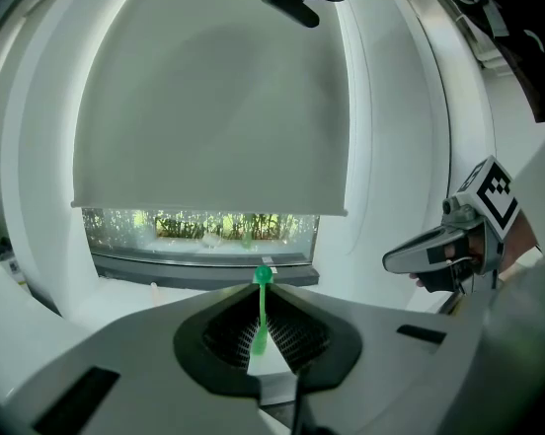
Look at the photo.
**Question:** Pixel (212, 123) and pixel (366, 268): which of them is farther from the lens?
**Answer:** pixel (366, 268)

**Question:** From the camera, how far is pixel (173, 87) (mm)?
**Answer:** 241mm

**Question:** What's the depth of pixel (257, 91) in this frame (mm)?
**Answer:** 283mm

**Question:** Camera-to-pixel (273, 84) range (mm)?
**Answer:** 286mm

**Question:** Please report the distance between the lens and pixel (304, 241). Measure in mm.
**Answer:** 615mm

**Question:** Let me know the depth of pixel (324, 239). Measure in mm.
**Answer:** 552mm

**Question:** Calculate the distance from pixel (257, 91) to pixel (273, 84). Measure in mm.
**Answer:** 47mm

